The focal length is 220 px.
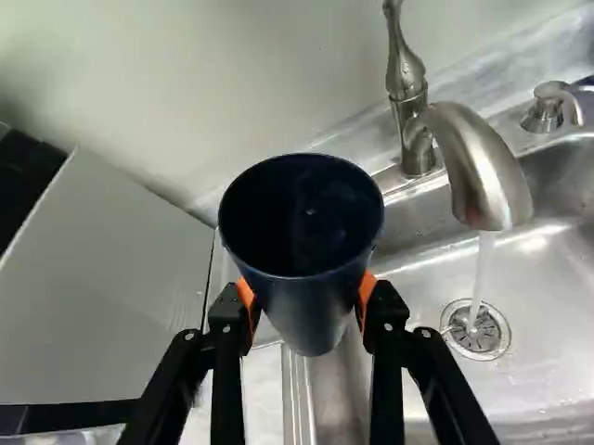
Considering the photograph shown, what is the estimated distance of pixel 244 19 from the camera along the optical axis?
29.6 cm

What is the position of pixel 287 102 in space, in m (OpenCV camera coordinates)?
(-0.033, -0.232, 0.394)

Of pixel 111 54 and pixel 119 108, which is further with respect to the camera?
pixel 119 108

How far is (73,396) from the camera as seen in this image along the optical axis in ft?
0.82

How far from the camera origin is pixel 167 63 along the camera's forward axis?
0.33m

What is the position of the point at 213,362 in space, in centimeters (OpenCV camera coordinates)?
(-4.6, 6.5, 11.1)

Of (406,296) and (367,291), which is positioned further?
(406,296)

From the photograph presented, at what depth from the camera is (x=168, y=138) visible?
0.42 m

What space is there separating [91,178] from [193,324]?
303 millimetres

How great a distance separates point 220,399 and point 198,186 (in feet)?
1.72

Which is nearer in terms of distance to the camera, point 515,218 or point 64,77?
point 515,218

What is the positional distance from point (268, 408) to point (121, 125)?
546 mm

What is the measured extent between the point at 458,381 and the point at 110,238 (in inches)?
17.87

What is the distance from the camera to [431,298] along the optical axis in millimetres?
494

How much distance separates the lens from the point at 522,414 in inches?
13.84

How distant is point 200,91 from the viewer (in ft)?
1.19

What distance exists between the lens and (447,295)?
484 mm
